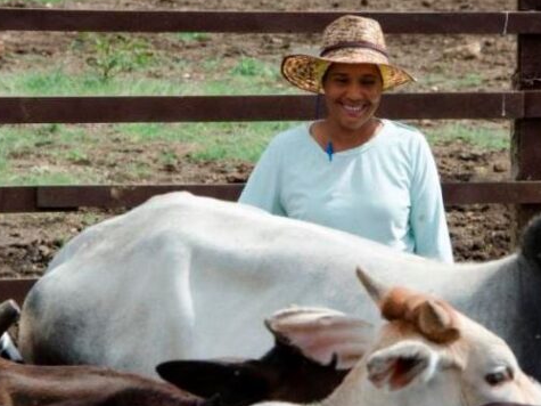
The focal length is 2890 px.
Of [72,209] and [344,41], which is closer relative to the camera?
[344,41]

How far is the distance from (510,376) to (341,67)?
311 centimetres

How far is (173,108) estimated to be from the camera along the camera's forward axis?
450 inches

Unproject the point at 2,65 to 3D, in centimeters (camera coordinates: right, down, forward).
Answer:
(-174, -89, 1875)

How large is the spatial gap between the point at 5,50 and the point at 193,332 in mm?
11208

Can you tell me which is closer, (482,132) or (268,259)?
(268,259)

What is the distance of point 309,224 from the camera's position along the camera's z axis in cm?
869

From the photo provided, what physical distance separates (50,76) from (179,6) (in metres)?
4.24

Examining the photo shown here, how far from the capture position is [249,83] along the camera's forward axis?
17.9 m

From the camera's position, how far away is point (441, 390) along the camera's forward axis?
20.2 ft

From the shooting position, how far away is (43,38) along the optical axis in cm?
2022

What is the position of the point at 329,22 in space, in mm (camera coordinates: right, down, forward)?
(233, -712, 11381)

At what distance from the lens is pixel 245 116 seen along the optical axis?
37.8 ft

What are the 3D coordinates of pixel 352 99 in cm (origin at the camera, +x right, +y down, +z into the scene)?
(26, -33, 917)

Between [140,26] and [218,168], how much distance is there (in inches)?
139

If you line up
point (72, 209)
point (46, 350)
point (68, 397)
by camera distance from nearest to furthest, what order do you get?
point (68, 397) < point (46, 350) < point (72, 209)

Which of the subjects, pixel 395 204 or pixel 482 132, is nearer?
pixel 395 204

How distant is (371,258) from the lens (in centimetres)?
825

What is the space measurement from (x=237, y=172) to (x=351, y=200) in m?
5.70

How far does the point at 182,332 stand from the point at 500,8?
1377 cm

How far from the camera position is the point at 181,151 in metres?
15.7

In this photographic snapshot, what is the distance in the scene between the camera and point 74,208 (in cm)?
1141

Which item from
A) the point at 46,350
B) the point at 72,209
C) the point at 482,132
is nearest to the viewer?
the point at 46,350
